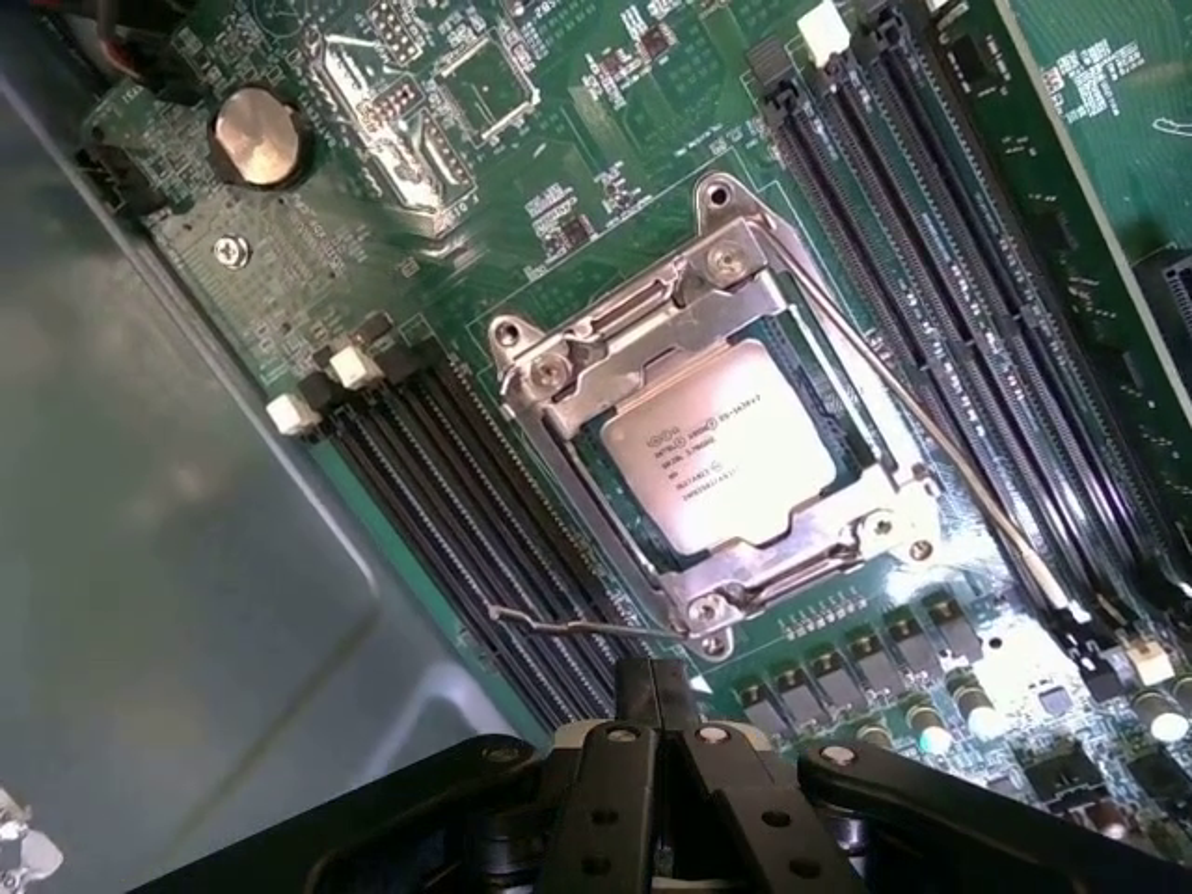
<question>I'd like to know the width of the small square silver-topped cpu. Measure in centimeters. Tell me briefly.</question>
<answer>Just about 4.2 cm.</answer>
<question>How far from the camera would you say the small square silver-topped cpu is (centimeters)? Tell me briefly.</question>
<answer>It's about 16.6 cm away.</answer>
